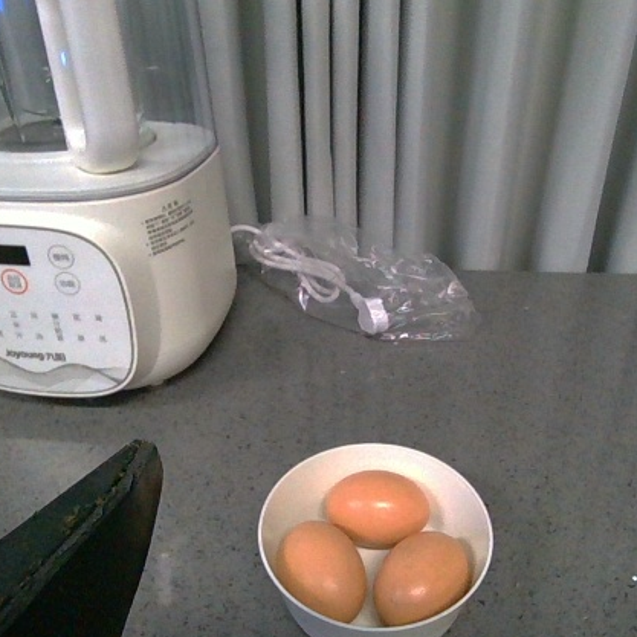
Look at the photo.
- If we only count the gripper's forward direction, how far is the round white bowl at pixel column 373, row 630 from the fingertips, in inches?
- Still 3.3 inches.
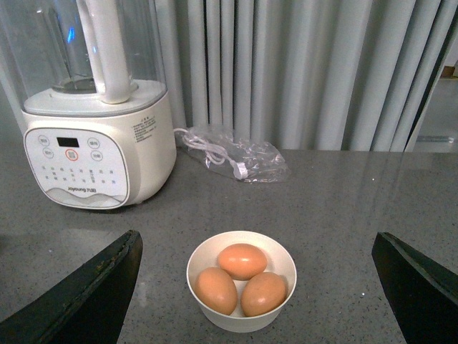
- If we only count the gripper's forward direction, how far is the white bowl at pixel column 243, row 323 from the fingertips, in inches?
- Still 3.4 inches.
